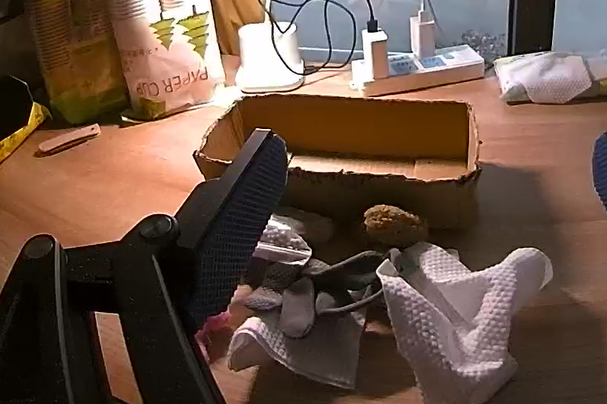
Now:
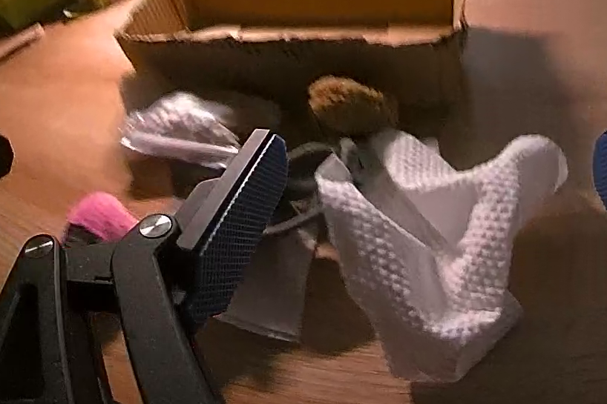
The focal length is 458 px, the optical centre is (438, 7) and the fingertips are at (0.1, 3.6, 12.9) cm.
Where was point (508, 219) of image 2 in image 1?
[508, 301]
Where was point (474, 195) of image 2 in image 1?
[485, 287]
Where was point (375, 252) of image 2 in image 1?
[419, 321]
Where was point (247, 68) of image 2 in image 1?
[310, 192]
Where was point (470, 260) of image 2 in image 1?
[482, 328]
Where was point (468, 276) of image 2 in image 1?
[480, 338]
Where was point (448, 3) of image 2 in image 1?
[464, 147]
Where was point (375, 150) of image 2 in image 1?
[411, 257]
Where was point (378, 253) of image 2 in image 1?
[421, 322]
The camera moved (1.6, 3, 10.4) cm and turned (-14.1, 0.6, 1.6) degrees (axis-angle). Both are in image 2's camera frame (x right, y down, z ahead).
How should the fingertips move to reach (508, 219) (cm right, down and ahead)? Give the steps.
In image 1: (508, 301)
Lens distortion: too large to triangulate
Estimated depth: about 18.0 cm
Right of the camera: about 3.0 cm
Down from the camera: about 9.1 cm
From the fingertips = (right, down, depth) - fingertips = (3.0, 9.1, 18.0) - (0.1, 3.6, 12.9) = (2.9, 5.5, 5.1) cm
Between the fingers? no
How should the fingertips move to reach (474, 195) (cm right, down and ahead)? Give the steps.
In image 1: (485, 287)
Lens distortion: too large to triangulate
Estimated depth: about 19.6 cm
Right of the camera: about 1.6 cm
Down from the camera: about 8.6 cm
From the fingertips = (right, down, depth) - fingertips = (1.6, 8.6, 19.6) - (0.1, 3.6, 12.9) = (1.5, 5.0, 6.7) cm
Between the fingers? no
